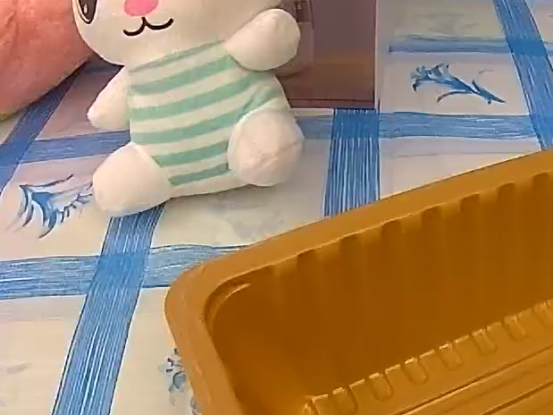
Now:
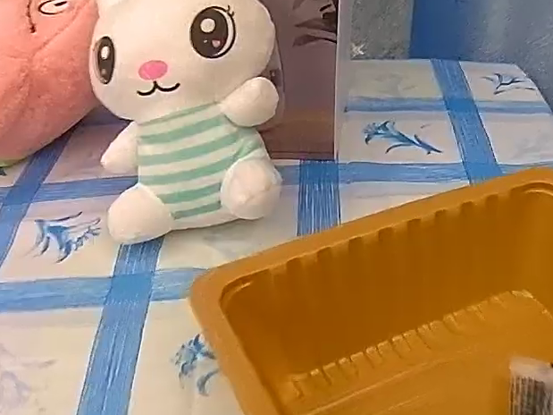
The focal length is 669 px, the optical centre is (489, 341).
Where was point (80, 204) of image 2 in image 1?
[72, 165]
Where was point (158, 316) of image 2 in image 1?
[149, 308]
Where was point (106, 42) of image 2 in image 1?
out of view
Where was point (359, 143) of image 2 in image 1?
[406, 90]
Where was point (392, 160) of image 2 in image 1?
[445, 110]
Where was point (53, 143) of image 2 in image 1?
[50, 93]
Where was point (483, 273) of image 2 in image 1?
out of view
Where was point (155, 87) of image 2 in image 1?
[144, 24]
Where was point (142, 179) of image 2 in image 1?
[135, 136]
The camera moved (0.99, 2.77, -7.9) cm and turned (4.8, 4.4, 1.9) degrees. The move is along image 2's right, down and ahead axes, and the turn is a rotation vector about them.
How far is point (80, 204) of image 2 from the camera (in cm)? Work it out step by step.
Match in image 1: (72, 165)
Lens distortion: too large to triangulate
Depth by eye: about 39.9 cm
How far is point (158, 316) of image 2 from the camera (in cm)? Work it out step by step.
Match in image 1: (149, 308)
Lens distortion: too large to triangulate
Depth by eye: about 34.4 cm
